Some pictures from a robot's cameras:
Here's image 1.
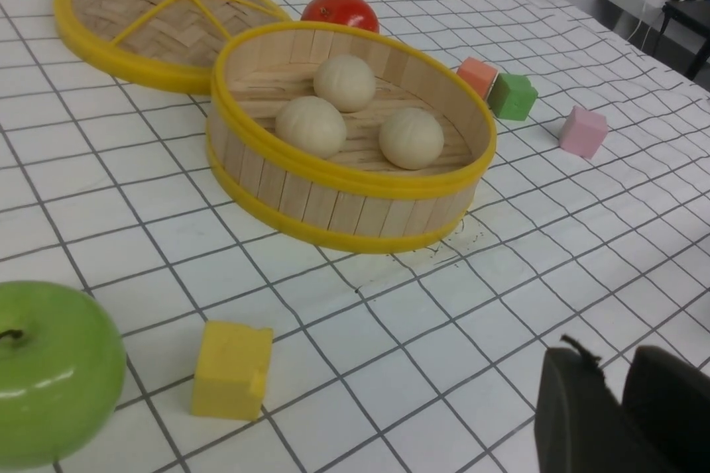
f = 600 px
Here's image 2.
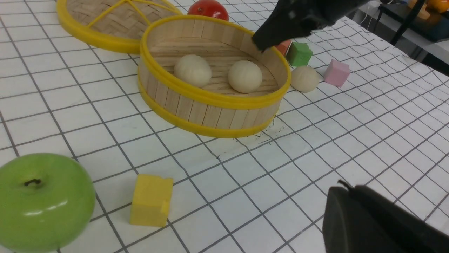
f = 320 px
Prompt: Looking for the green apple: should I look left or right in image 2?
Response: left

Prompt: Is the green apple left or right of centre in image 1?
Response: left

